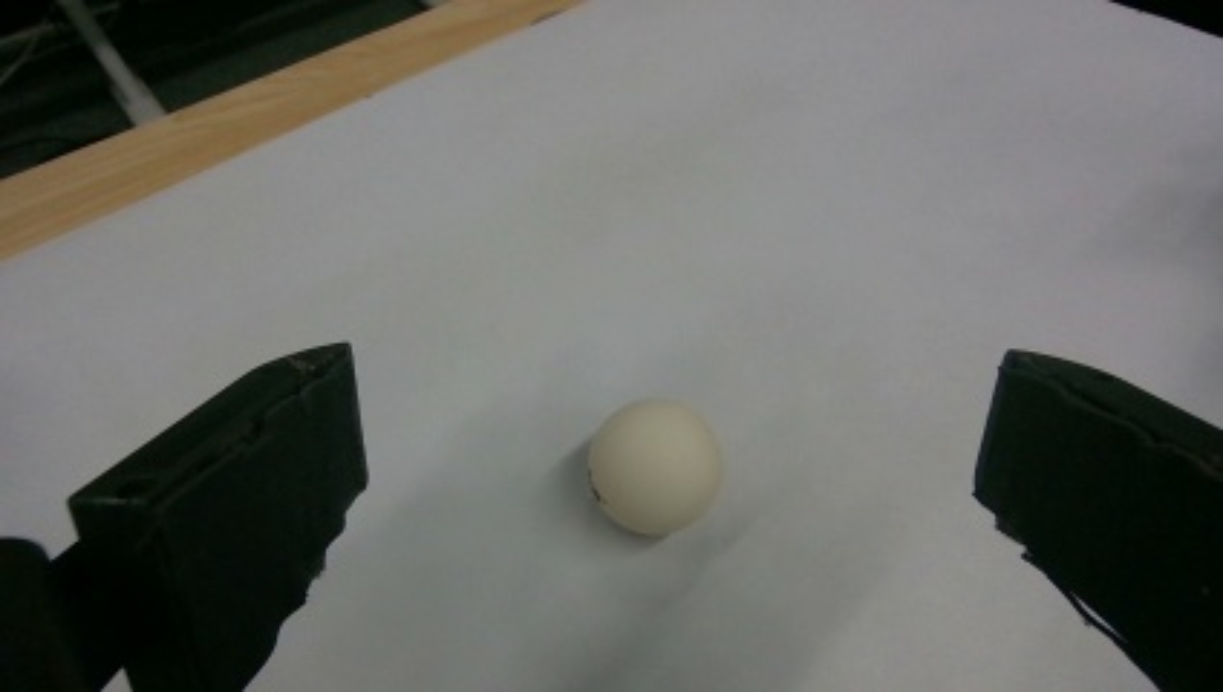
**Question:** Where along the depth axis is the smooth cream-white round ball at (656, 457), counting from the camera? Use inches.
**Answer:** 7

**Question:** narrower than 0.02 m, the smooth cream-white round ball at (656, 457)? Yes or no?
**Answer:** No.

